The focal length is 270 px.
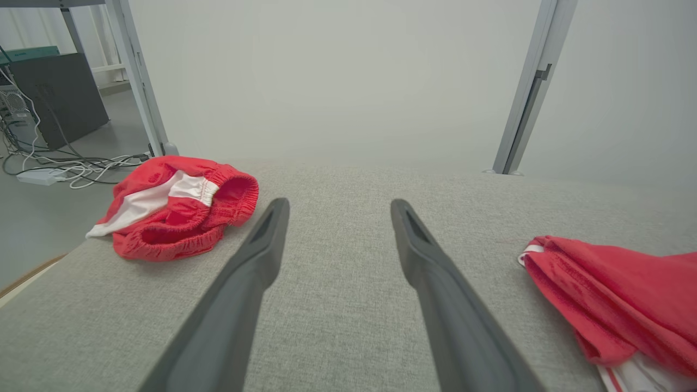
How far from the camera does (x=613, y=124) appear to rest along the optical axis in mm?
591

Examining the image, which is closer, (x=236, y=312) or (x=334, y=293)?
(x=236, y=312)

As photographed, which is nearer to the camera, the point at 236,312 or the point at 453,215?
the point at 236,312

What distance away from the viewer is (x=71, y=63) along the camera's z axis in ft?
4.725

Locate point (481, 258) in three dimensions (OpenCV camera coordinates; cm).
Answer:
(12.3, 6.2, 24.3)

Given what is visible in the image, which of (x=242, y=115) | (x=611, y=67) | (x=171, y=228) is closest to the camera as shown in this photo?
(x=171, y=228)

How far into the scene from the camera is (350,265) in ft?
0.786

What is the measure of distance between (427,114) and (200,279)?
1.970 feet

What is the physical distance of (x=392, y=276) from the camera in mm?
228

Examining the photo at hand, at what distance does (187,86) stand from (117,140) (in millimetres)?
1171

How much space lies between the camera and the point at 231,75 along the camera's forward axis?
701mm

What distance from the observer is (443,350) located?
61 mm

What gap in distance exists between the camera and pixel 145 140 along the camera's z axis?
149.1cm

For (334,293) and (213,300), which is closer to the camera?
(213,300)

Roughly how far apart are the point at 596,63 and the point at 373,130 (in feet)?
1.656

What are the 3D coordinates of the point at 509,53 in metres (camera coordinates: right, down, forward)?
(0.352, -0.298, 0.561)

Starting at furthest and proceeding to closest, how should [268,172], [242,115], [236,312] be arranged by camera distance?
[242,115], [268,172], [236,312]

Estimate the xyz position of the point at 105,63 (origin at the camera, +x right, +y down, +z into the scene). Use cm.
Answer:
(-256.1, -136.1, 269.9)

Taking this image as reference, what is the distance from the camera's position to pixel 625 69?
532mm

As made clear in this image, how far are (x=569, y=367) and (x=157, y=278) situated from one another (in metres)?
0.321

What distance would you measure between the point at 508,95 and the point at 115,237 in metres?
0.745

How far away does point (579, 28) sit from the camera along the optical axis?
0.517 metres

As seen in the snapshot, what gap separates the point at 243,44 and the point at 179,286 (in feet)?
2.070
